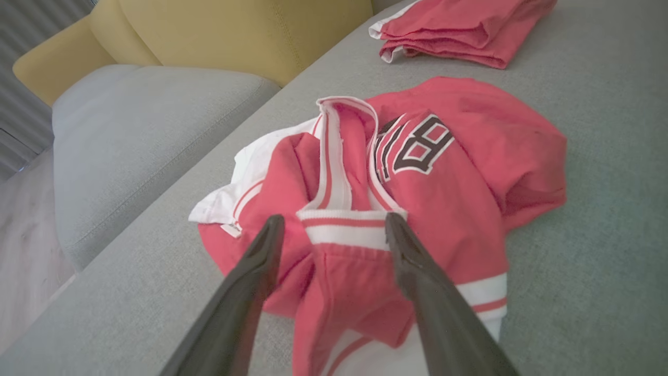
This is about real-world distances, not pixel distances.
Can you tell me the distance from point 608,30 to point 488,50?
0.150m

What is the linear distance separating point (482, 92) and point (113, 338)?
0.375m

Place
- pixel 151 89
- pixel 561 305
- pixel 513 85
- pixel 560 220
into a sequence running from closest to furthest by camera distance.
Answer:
pixel 561 305
pixel 560 220
pixel 513 85
pixel 151 89

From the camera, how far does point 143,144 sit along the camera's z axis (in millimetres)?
525

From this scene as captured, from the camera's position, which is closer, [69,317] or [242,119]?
[69,317]

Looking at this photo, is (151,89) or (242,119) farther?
(151,89)

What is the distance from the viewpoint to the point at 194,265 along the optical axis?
226mm

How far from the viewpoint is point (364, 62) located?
0.361m

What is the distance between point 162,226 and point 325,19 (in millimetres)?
555

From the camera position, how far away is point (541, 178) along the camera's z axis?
144 millimetres

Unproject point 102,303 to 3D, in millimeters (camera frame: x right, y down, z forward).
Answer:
(-229, 103, 242)

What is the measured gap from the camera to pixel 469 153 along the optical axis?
16.7cm

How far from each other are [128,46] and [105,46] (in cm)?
78.9

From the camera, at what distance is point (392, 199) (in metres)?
0.153

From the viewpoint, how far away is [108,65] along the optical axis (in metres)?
1.962

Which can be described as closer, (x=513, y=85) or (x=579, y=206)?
(x=579, y=206)

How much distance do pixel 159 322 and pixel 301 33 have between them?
1.921 feet

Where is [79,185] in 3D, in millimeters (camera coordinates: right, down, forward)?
(-541, -28, 519)

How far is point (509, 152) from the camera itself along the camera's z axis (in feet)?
0.499

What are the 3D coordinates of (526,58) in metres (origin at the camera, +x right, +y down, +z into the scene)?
(0.206, -0.150, 0.263)

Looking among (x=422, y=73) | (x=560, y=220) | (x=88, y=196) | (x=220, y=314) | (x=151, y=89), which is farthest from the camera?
(x=151, y=89)

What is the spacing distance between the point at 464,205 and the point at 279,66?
0.603 m

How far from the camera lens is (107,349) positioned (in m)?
0.204
